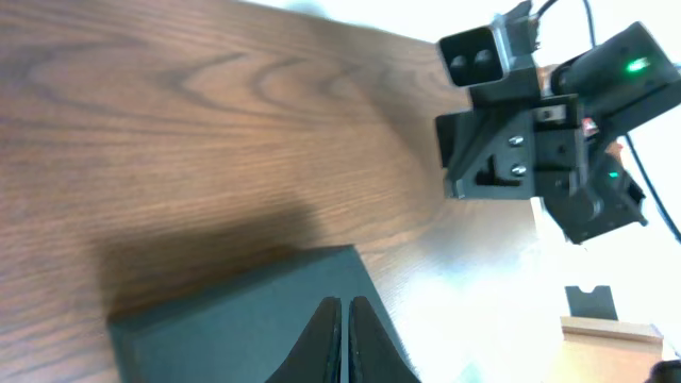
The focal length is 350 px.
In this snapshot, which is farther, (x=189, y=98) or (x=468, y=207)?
(x=468, y=207)

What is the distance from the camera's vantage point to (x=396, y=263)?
1.707ft

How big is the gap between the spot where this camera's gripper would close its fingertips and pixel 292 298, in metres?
0.207

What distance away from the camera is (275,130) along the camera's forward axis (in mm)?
408

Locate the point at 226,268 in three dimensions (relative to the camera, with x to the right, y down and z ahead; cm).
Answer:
(-11.6, 7.6, 34.1)

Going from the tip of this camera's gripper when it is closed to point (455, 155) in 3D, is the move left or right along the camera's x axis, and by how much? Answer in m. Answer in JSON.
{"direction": "right", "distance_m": 0.074}

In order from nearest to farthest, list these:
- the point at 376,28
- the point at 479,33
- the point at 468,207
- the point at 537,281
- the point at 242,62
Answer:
the point at 479,33, the point at 242,62, the point at 376,28, the point at 468,207, the point at 537,281

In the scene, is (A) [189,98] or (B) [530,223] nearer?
(A) [189,98]

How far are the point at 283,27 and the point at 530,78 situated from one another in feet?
1.060

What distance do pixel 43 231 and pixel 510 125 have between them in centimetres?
34.1

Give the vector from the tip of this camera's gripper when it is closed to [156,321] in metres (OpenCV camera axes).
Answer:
(-0.122, 0.052, 0.130)

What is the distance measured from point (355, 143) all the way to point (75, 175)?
332 mm

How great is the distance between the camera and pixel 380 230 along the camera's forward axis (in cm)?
50.7

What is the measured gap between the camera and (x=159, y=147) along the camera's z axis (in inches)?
12.46

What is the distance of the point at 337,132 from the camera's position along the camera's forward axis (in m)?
0.480

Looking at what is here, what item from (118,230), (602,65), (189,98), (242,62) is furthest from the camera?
(242,62)

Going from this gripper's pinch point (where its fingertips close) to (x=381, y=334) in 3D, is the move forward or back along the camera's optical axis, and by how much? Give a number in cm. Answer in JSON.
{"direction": "back", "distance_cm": 2.5}

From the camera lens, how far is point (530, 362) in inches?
31.13

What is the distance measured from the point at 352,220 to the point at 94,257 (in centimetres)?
29.1

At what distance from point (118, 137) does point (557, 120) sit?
1.132 feet

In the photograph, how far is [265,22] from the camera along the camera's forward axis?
1.395 feet

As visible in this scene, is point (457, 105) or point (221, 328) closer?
point (221, 328)

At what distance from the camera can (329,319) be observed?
0.251ft

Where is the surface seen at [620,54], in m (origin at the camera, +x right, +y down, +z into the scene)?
(0.205, -0.101, 0.252)

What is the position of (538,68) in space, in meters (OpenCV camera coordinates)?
(0.133, -0.084, 0.232)

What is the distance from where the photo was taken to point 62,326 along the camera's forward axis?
0.823 ft

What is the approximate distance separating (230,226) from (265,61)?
0.669 ft
